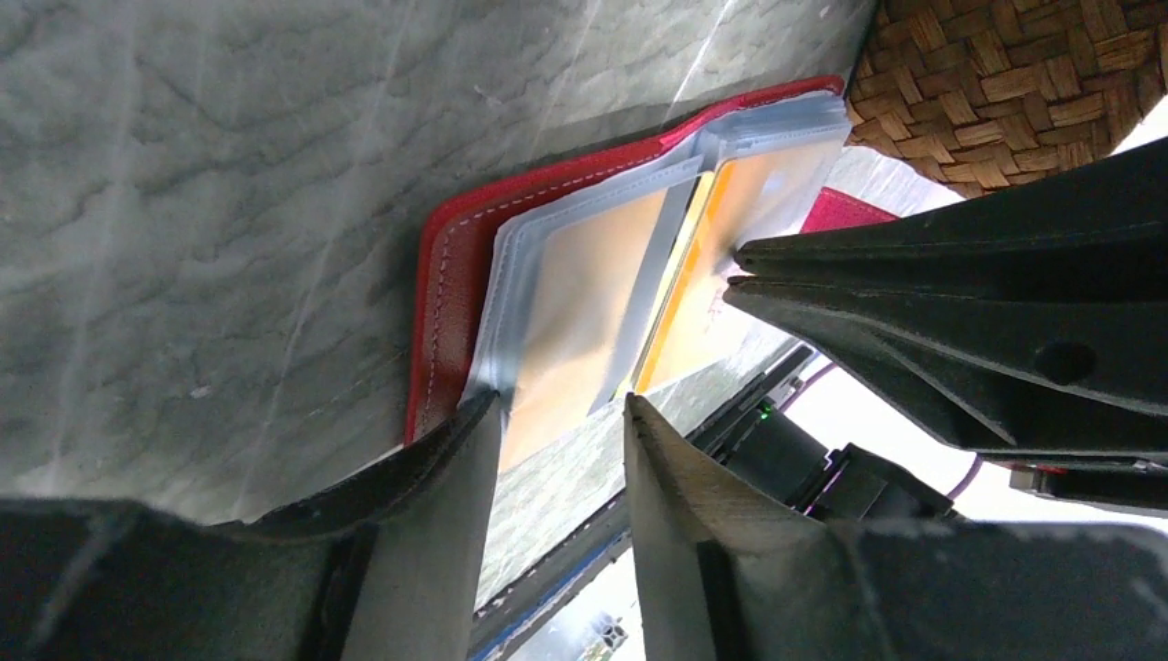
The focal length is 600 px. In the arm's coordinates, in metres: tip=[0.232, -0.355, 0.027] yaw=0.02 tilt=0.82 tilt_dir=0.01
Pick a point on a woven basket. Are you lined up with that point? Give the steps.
Woven basket: at (1007, 86)
Spot straight below the gripper: (536, 386)
Gap right in the picture ≈ 0.154 m
Gap up in the picture ≈ 0.038 m
Picture right, in the arm's axes = (cos(yaw), sin(yaw)) = (cos(0.02), sin(0.02)) = (1.000, 0.020)
Picture up, in the arm's axes = (-sin(yaw), cos(yaw)) = (-0.020, 1.000)
Move = gap right × picture right + gap up × picture up = 0.154 × (1.000, 0.020) + 0.038 × (-0.020, 1.000) = (0.153, 0.041) m
Goal = tip + move = (0.232, -0.355) + (0.153, 0.041) = (0.385, -0.314) m
Length of the move = √(0.153² + 0.041²) = 0.158 m
Lined up (within 0.02 m)? 0.158 ≥ 0.02, so no
